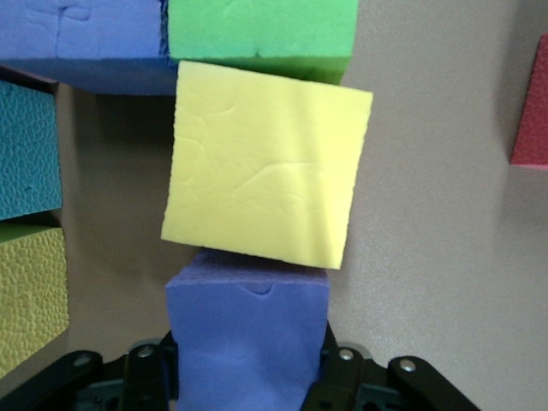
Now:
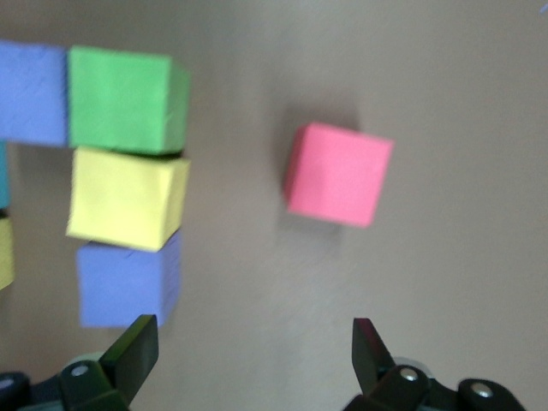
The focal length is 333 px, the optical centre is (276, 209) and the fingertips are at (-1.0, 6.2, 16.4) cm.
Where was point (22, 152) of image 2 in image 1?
[79, 115]
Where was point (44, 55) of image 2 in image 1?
out of view
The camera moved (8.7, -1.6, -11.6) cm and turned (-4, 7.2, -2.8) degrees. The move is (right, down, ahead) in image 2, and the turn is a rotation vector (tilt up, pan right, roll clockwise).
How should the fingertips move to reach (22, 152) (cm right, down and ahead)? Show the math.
In image 1: (79, 115)
Lens distortion: small
With the camera's turn undone = (79, 115) rotated by (4, -7.2, 2.8) degrees = (18, 68)
Disparity in y = 68 − 152 = -84 px
Pixels from centre = 68 − 209 = -141 px
Depth = (focal length × move down − pixels from centre × move ahead) / disparity = (333 × (-1.6) − (-141) × (-11.6)) / (-84) = (-532.8 − 1635.6) / (-84) = -2168.4 / (-84) = 25.8 cm
Right of the camera ≈ -19.9 cm
Down from the camera ≈ -4.4 cm
Offset = (right, down, depth) − fingertips = (-19.9, -4.4, 25.8) − (-1.0, 6.2, 16.4) = (-18.9, -10.6, 9.4) cm
Between the fingers? no
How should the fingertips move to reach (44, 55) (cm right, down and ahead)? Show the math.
In image 1: out of view, so can't triangulate
Depth by eye ≈ 19.9 cm
Right of the camera ≈ -14.1 cm
Down from the camera ≈ -9.3 cm
Offset = (right, down, depth) − fingertips = (-14.1, -9.3, 19.9) − (-1.0, 6.2, 16.4) = (-13.1, -15.5, 3.5) cm
Between the fingers? no
